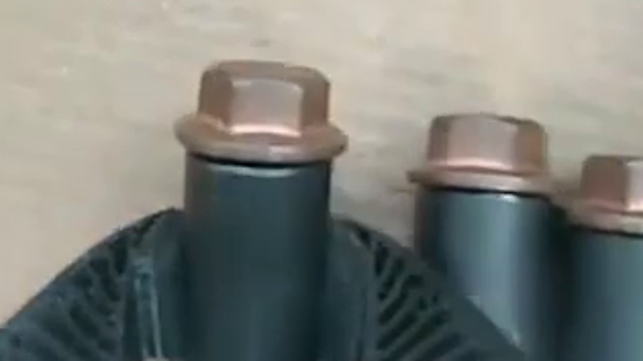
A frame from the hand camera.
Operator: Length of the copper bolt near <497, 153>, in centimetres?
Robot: 1.5
